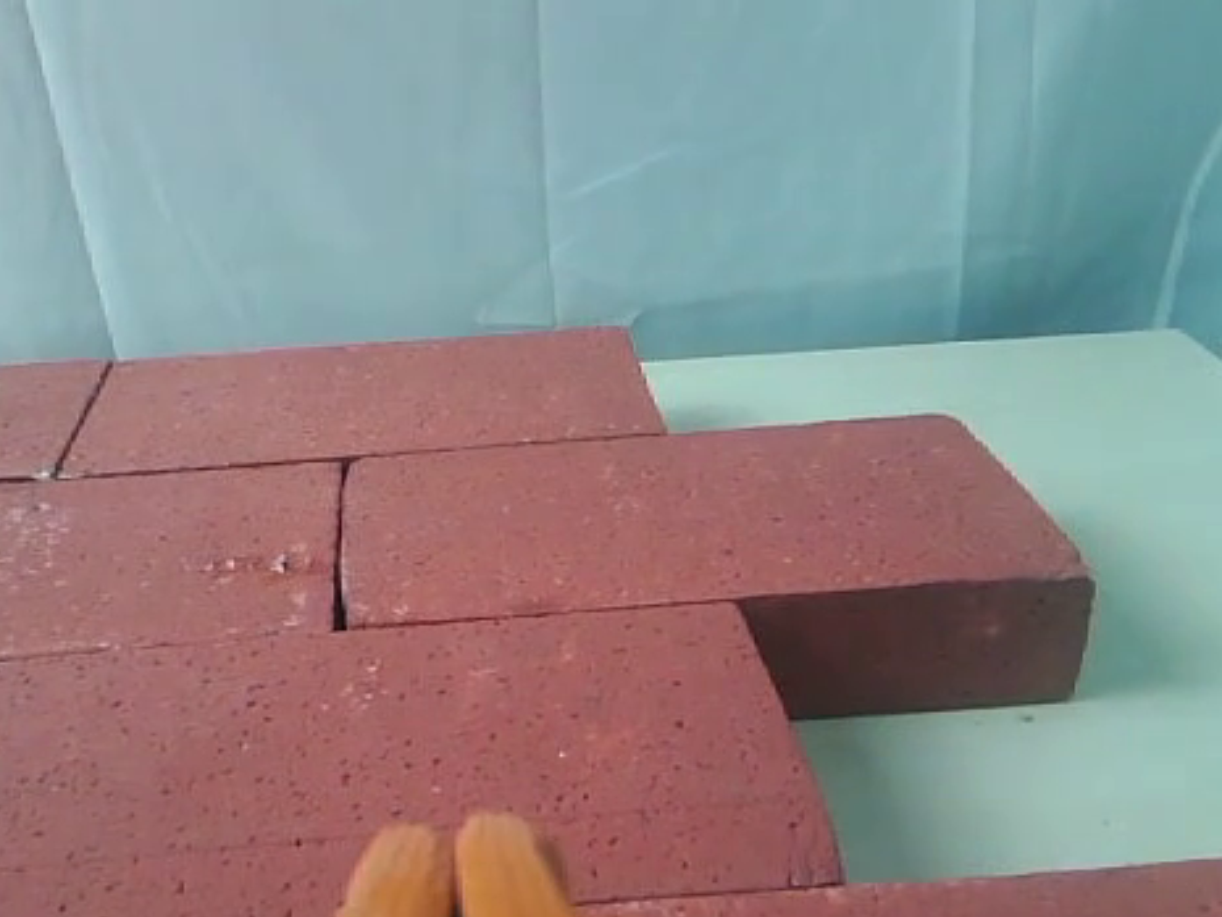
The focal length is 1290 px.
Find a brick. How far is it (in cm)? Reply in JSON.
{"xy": [900, 576], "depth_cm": 40.4}
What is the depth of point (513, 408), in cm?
52.7
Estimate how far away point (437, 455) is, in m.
0.494
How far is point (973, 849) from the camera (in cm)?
37.3
